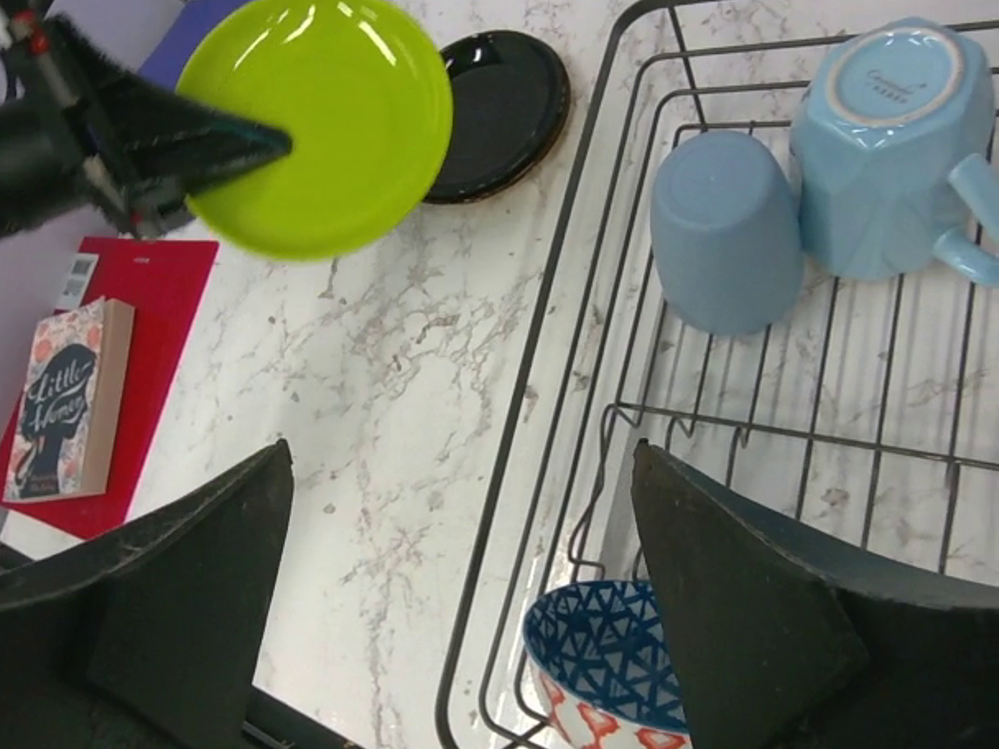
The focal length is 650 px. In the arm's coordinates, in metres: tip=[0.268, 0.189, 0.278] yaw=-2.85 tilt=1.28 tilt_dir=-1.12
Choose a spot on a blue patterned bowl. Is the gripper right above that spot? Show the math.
Blue patterned bowl: at (606, 682)
Spot straight below the gripper: (678, 555)
Gap right in the picture ≈ -0.035 m
Gap up in the picture ≈ -0.064 m
Picture right, in the arm's axes = (cos(yaw), sin(yaw)) = (cos(-2.85), sin(-2.85)) = (-0.958, -0.287)
Picture up, in the arm's axes = (-sin(yaw), cos(yaw)) = (0.287, -0.958)
Move = gap right · picture right + gap up · picture up = -0.035 · (-0.958, -0.287) + (-0.064) · (0.287, -0.958) = (0.015, 0.071) m
New position = tip + move = (0.268, 0.189) + (0.015, 0.071) = (0.283, 0.260) m
Length of the move = √(0.015² + 0.071²) = 0.073 m
Lined up (within 0.02 m)? 0.073 ≥ 0.02, so no
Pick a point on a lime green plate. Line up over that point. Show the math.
Lime green plate: at (328, 65)
Spot straight below the gripper: (678, 555)
Gap right in the picture ≈ -0.118 m
Gap up in the picture ≈ 0.244 m
Picture right, in the arm's axes = (cos(yaw), sin(yaw)) = (cos(-2.85), sin(-2.85)) = (-0.958, -0.287)
Picture up, in the arm's axes = (-sin(yaw), cos(yaw)) = (0.287, -0.958)
Move = gap right · picture right + gap up · picture up = -0.118 · (-0.958, -0.287) + 0.244 · (0.287, -0.958) = (0.183, -0.200) m
New position = tip + move = (0.268, 0.189) + (0.183, -0.200) = (0.451, -0.011) m
Length of the move = √(0.183² + (-0.200)²) = 0.271 m
Lined up to begin with (within 0.02 m)? 0.271 ≥ 0.02, so no
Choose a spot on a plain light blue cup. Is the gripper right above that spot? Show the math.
Plain light blue cup: at (726, 246)
Spot straight below the gripper: (678, 555)
Gap right in the picture ≈ 0.058 m
Gap up in the picture ≈ 0.123 m
Picture right, in the arm's axes = (cos(yaw), sin(yaw)) = (cos(-2.85), sin(-2.85)) = (-0.958, -0.287)
Picture up, in the arm's axes = (-sin(yaw), cos(yaw)) = (0.287, -0.958)
Move = gap right · picture right + gap up · picture up = 0.058 · (-0.958, -0.287) + 0.123 · (0.287, -0.958) = (-0.020, -0.134) m
New position = tip + move = (0.268, 0.189) + (-0.020, -0.134) = (0.248, 0.055) m
Length of the move = √((-0.020)² + (-0.134)²) = 0.135 m
Lined up (within 0.02 m)? 0.135 ≥ 0.02, so no
